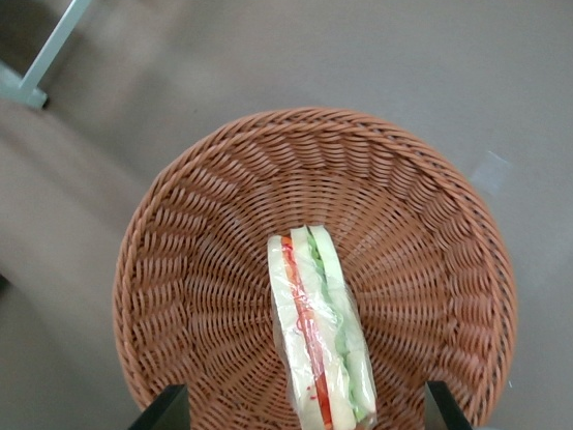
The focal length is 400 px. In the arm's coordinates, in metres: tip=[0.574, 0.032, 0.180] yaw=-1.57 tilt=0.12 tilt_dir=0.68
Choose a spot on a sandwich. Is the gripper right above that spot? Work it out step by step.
Sandwich: pixel (315, 334)
Spot straight below the gripper: (325, 312)
Gap right in the picture ≈ -0.005 m
Gap up in the picture ≈ -0.011 m
Picture right, in the arm's axes = (cos(yaw), sin(yaw)) = (cos(-1.57), sin(-1.57)) = (0.001, -1.000)
Picture up, in the arm's axes = (-sin(yaw), cos(yaw)) = (1.000, 0.001)
Move = gap right · picture right + gap up · picture up = -0.005 · (0.001, -1.000) + (-0.011) · (1.000, 0.001) = (-0.011, 0.005) m
Target = tip + move = (0.574, 0.032) + (-0.011, 0.005) = (0.563, 0.037) m
Length of the move = √((-0.011)² + 0.005²) = 0.012 m
Lined up (within 0.02 m)? 0.012 < 0.02, so yes
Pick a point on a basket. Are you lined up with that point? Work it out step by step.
Basket: pixel (208, 213)
Spot straight below the gripper: (325, 312)
Gap right in the picture ≈ -0.102 m
Gap up in the picture ≈ 0.063 m
Picture right, in the arm's axes = (cos(yaw), sin(yaw)) = (cos(-1.57), sin(-1.57)) = (0.001, -1.000)
Picture up, in the arm's axes = (-sin(yaw), cos(yaw)) = (1.000, 0.001)
Move = gap right · picture right + gap up · picture up = -0.102 · (0.001, -1.000) + 0.063 · (1.000, 0.001) = (0.063, 0.102) m
Target = tip + move = (0.574, 0.032) + (0.063, 0.102) = (0.637, 0.134) m
Length of the move = √(0.063² + 0.102²) = 0.120 m
Lined up (within 0.02 m)? 0.120 ≥ 0.02, so no
